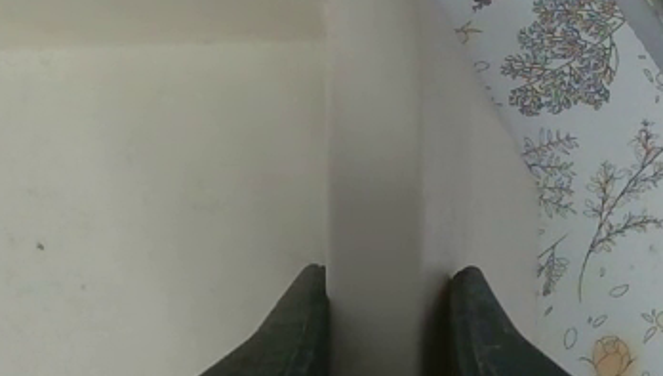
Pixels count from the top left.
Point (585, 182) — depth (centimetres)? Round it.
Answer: 37 centimetres
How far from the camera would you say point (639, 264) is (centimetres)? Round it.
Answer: 36 centimetres
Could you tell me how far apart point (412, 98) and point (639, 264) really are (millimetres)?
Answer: 277 millimetres
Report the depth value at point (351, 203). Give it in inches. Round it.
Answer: 5 inches
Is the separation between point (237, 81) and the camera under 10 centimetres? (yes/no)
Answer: no
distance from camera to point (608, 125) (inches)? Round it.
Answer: 15 inches
